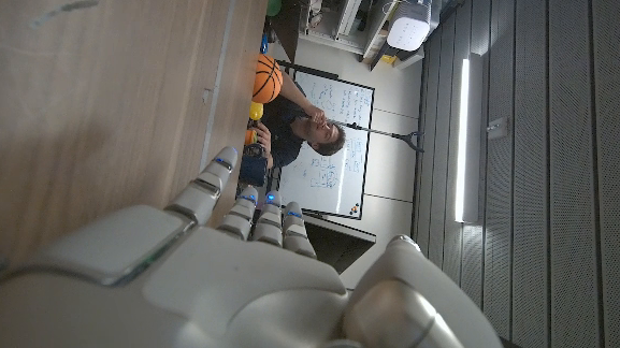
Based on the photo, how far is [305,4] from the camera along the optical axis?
2.188 meters

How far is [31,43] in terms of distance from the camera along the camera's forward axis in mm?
91

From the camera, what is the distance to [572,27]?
1.290m

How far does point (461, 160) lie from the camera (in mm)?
1749

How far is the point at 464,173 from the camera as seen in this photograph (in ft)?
5.607

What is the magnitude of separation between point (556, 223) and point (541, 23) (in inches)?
44.43

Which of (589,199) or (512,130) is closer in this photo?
(589,199)

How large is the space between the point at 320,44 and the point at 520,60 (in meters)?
1.668

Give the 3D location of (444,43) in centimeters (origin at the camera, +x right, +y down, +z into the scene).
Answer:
(134.9, -120.2, 241.6)

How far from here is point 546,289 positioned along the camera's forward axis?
1.186 m

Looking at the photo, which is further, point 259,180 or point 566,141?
point 566,141

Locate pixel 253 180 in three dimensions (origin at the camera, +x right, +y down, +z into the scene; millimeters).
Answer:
(-164, 20, 690)

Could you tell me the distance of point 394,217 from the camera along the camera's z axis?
241.9cm

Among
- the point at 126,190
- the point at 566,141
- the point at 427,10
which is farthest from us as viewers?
the point at 427,10

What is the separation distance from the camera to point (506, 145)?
1.558m

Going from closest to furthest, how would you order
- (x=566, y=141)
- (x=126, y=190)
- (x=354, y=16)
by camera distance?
(x=126, y=190)
(x=566, y=141)
(x=354, y=16)

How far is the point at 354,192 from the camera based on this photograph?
214.0 centimetres

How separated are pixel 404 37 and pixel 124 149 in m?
2.341

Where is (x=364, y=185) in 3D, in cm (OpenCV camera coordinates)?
(50.5, 10.0, 216.7)

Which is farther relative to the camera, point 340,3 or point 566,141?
point 340,3

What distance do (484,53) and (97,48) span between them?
7.978 feet

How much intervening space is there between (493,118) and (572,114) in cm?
48.8

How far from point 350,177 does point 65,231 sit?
2.095m
